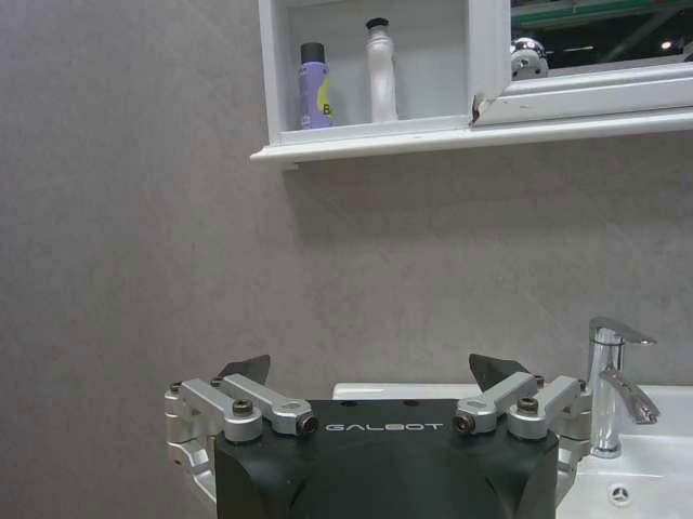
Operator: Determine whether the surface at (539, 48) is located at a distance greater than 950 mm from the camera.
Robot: No.
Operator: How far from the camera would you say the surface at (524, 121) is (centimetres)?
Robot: 53.2
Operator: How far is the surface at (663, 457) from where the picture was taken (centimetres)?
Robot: 57.1
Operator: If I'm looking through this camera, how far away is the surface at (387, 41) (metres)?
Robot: 0.592
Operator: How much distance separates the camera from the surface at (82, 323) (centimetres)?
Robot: 81.2
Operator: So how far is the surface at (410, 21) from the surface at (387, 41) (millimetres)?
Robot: 83
